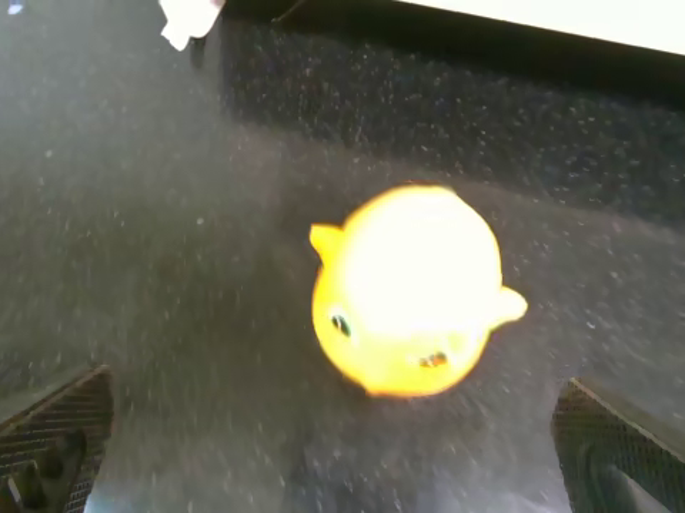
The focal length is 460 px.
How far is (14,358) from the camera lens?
271 millimetres

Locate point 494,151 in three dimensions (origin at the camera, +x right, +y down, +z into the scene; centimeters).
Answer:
(9.9, -6.9, 31.1)

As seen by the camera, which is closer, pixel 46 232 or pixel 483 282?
pixel 483 282

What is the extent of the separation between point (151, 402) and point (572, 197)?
282mm

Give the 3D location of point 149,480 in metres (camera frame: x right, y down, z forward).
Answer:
(-0.105, 0.123, 0.243)

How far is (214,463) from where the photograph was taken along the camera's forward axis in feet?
0.81

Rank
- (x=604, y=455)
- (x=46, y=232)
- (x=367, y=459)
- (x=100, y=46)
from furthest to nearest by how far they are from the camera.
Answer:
(x=100, y=46), (x=46, y=232), (x=367, y=459), (x=604, y=455)

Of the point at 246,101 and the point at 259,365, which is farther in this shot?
the point at 246,101

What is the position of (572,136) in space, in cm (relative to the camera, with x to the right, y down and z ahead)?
(15.0, -7.9, 31.2)

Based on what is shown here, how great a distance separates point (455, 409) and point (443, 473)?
0.03 metres

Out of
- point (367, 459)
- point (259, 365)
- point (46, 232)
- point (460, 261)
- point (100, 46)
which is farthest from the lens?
point (100, 46)

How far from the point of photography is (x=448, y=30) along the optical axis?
35.0 centimetres

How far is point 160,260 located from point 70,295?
0.205ft

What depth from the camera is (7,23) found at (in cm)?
38.3

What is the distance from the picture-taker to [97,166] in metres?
0.32

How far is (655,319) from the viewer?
0.872ft

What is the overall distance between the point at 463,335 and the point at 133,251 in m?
0.23

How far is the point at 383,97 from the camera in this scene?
13.05 inches

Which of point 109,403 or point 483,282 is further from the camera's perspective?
point 483,282

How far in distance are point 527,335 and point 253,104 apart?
0.24 metres

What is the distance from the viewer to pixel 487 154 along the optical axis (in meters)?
0.31

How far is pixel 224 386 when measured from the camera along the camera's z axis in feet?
0.86

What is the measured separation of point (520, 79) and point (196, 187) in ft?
0.78
